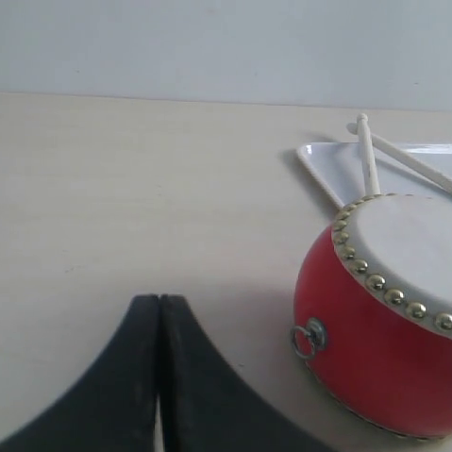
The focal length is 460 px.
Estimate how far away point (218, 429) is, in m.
0.06
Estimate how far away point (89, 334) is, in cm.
32.5
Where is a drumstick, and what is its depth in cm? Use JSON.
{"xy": [404, 158], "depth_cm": 55.2}
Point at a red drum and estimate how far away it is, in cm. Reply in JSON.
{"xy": [377, 334], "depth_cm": 24.5}
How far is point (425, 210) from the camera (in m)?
0.30
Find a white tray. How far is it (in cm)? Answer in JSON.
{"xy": [333, 162], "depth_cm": 55.9}
